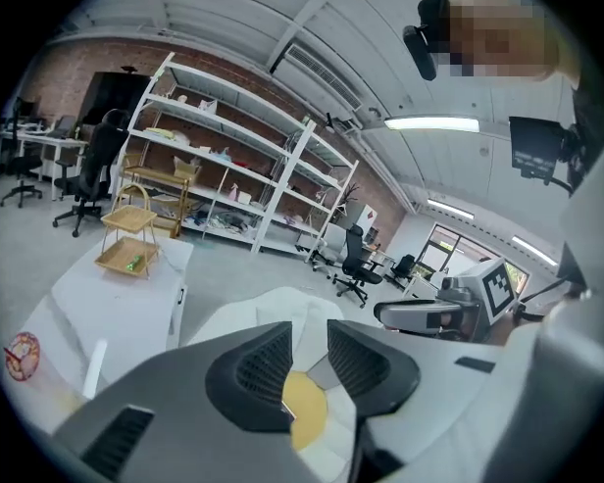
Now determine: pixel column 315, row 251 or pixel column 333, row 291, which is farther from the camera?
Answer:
pixel column 315, row 251
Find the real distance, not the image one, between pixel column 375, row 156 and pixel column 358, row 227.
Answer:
1.61 m
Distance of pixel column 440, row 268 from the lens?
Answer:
3.43 m
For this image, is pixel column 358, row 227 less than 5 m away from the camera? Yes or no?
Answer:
yes
